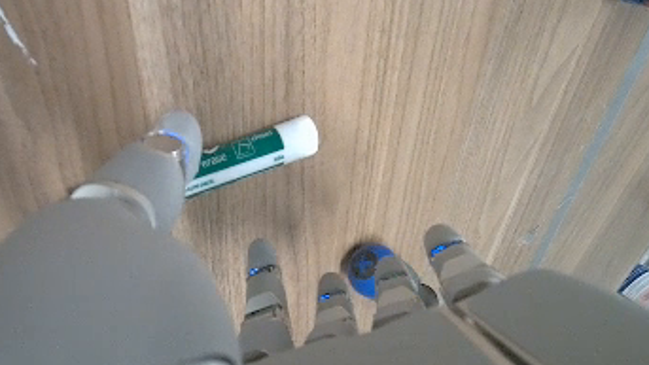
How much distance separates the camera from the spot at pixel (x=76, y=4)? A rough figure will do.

134 millimeters.

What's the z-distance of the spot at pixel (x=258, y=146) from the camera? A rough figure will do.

192 millimeters.

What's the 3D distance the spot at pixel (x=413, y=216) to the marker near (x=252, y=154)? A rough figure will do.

164 millimeters.

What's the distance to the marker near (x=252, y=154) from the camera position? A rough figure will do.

190 millimeters.

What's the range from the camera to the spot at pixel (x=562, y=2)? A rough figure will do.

294 millimeters.

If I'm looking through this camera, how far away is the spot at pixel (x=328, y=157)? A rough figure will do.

243 millimeters.

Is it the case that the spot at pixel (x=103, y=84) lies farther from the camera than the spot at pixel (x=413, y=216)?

No.

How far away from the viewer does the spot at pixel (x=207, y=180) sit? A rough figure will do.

180 millimeters.

